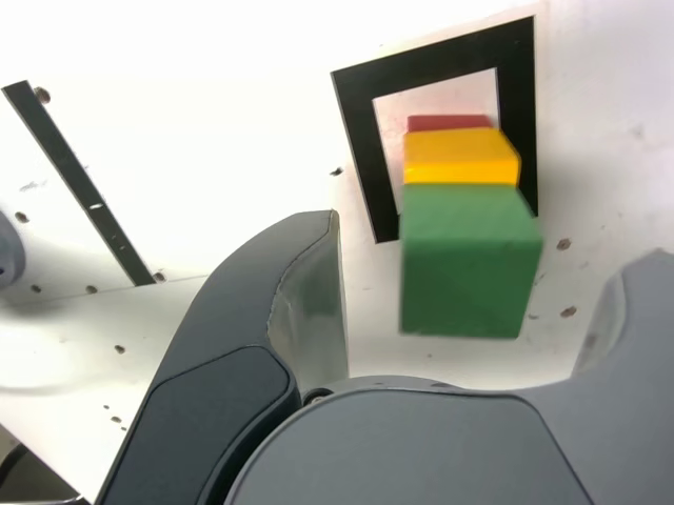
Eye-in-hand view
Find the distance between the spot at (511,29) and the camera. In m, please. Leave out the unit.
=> 0.190
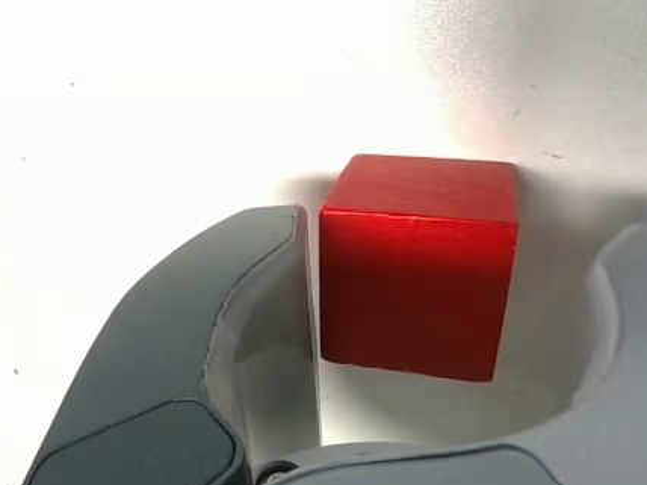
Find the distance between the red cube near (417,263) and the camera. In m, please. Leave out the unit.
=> 0.122
